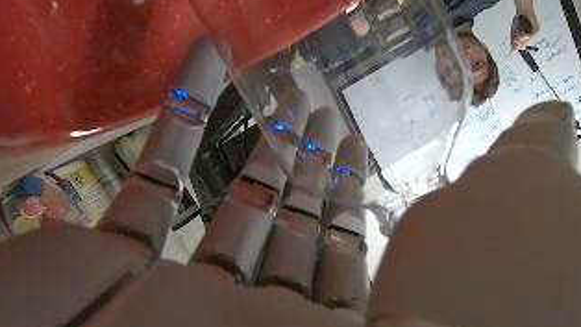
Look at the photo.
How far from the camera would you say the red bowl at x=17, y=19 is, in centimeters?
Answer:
12.8 centimeters
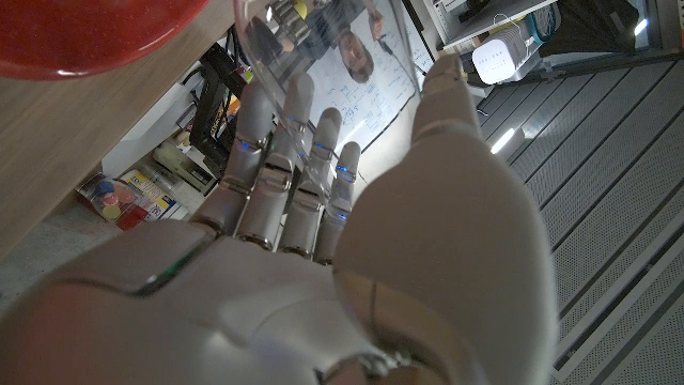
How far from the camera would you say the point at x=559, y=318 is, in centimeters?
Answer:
109.3 centimeters
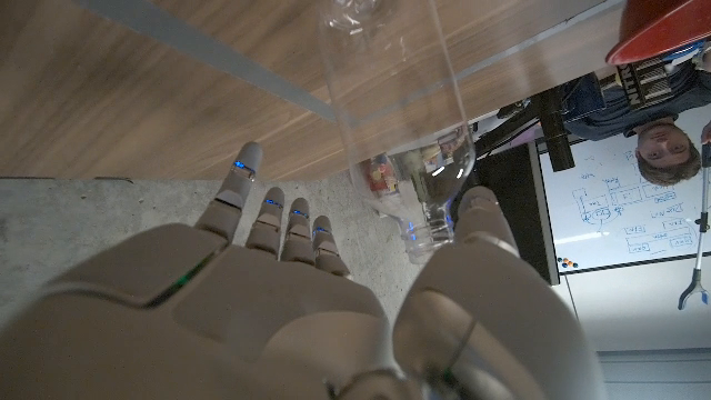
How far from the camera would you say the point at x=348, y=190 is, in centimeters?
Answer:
83.5 centimeters
